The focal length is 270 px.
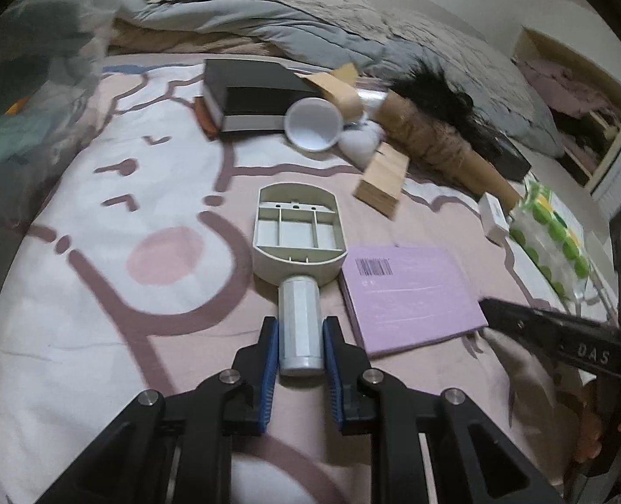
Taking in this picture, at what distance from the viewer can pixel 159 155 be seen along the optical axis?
0.191 metres

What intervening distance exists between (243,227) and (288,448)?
0.122 m

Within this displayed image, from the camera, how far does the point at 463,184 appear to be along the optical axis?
0.867ft

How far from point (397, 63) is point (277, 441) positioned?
0.808 metres

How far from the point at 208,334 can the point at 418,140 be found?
9.99 inches

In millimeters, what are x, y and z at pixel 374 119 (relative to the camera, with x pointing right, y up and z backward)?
(67, 138, -250)

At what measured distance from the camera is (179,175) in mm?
178

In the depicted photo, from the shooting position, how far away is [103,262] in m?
0.118

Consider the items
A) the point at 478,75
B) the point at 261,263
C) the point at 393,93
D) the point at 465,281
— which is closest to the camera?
the point at 261,263

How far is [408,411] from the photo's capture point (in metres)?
0.061

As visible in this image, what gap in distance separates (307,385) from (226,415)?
49 millimetres

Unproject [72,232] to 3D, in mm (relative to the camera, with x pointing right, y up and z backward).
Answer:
(-154, 14, -122)

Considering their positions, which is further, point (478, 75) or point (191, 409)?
point (478, 75)

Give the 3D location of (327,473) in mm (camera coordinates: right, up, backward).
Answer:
(8, -89, -81)

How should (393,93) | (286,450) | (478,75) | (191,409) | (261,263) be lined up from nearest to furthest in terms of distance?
(191,409) → (286,450) → (261,263) → (393,93) → (478,75)

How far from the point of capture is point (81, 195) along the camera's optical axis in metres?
0.144

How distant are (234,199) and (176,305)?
3.29 inches

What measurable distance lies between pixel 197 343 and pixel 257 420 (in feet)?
0.184

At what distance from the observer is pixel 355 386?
0.075 m

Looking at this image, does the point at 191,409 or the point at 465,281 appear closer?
the point at 191,409

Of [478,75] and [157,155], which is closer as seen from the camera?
[157,155]

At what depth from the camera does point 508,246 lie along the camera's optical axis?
217mm

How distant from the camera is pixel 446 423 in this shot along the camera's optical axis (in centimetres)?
5.6
